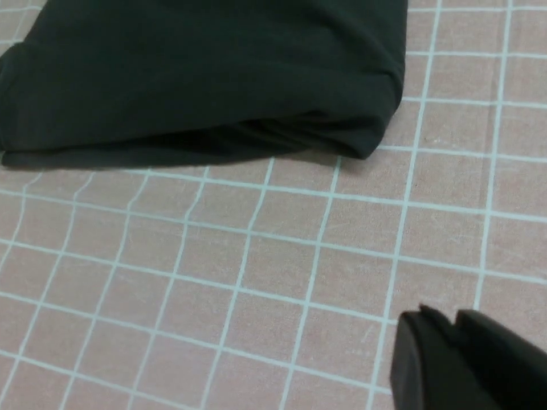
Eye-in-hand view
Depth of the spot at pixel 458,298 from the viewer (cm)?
32

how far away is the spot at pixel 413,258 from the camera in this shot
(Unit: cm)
34

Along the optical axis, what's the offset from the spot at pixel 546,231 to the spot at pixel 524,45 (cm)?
5

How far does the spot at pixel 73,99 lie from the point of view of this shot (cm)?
42

